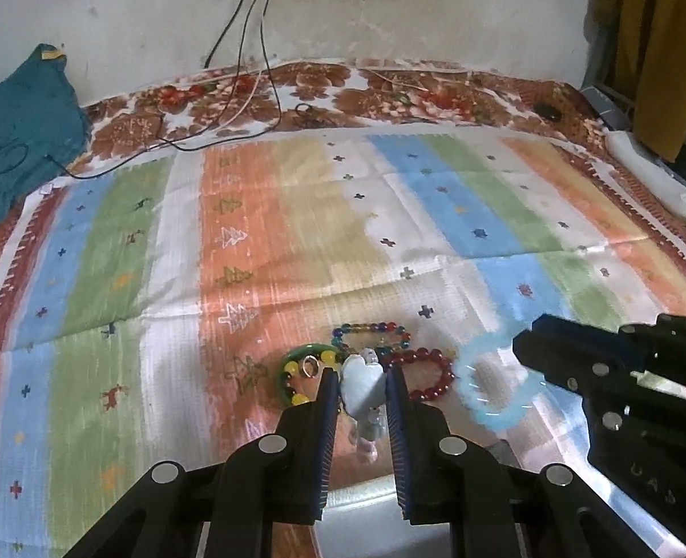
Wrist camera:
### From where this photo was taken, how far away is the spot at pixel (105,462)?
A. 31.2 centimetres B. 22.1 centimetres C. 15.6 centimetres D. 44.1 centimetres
B

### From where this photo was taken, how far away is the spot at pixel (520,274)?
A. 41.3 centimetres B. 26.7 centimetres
A

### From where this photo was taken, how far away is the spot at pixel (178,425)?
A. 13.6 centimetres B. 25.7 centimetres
B

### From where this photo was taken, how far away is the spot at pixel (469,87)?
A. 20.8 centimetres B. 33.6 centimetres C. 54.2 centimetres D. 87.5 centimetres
D

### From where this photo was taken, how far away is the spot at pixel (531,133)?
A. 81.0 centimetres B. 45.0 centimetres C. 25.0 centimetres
A

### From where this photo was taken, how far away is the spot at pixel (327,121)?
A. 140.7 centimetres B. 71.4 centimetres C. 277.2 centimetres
B

